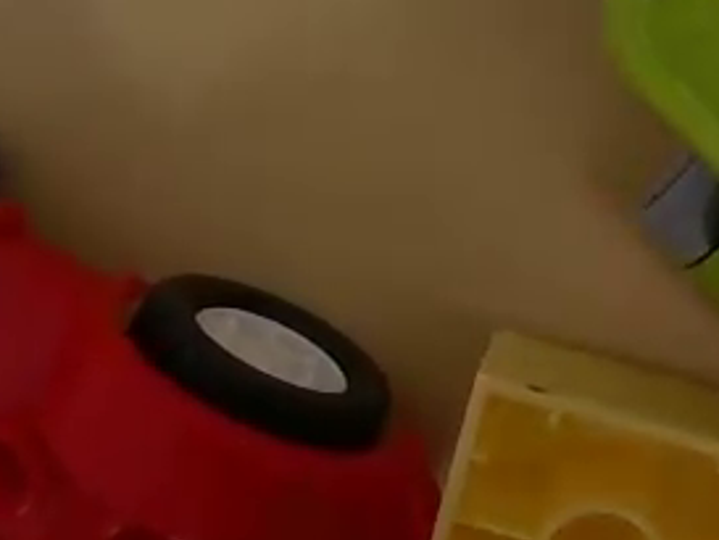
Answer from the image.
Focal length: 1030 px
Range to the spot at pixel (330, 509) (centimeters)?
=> 9.6 cm
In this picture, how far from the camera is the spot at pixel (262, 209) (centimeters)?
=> 12.2 cm
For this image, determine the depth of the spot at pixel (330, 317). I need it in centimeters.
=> 12.2 cm
